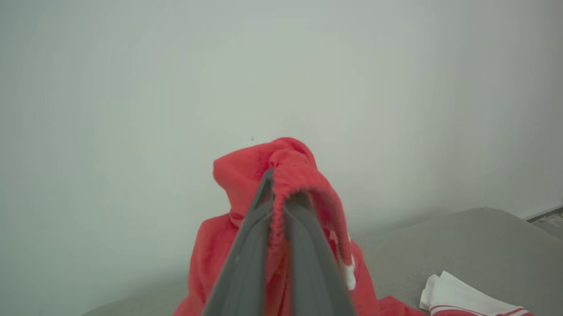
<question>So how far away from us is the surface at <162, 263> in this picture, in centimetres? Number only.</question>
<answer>56.3</answer>
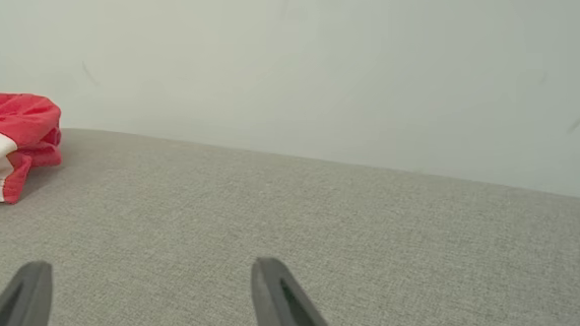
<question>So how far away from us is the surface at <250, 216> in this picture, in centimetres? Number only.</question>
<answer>33.2</answer>
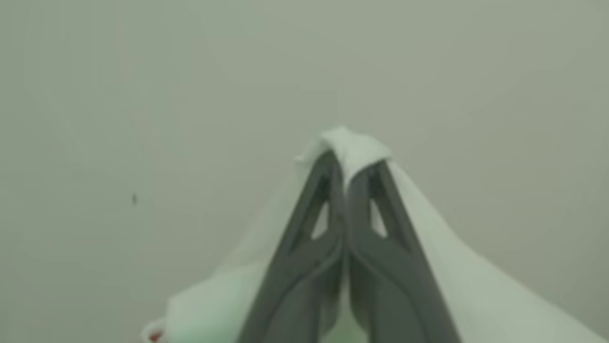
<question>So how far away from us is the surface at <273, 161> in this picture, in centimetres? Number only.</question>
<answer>49.4</answer>
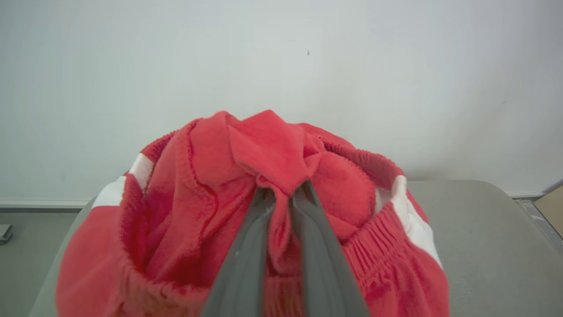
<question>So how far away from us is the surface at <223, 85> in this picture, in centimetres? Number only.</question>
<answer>43.0</answer>
